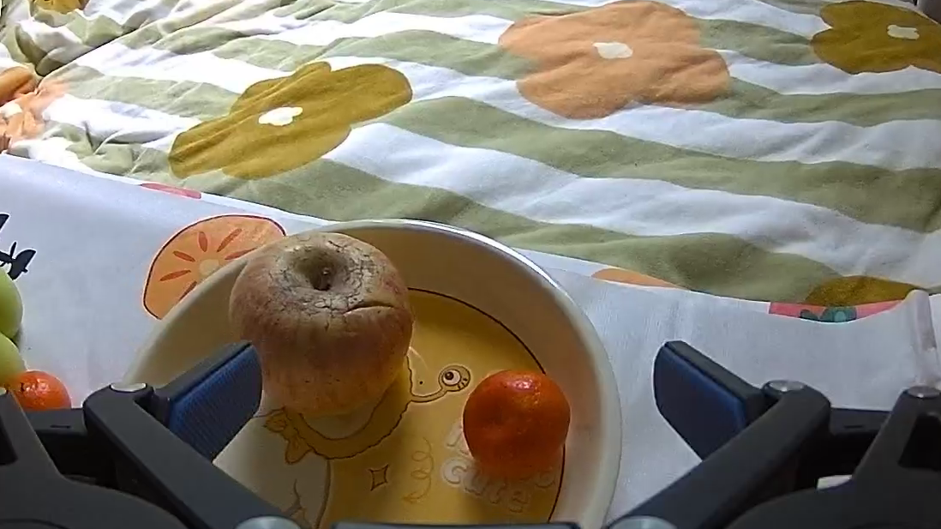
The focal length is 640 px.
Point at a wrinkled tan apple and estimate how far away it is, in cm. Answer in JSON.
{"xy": [322, 306], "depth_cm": 21.7}
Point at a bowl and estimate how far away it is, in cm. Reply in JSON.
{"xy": [488, 310], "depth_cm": 27.3}
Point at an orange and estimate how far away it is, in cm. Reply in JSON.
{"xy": [518, 414], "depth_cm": 20.7}
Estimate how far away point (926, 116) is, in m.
0.545
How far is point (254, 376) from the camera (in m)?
0.124
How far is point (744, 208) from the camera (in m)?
0.538
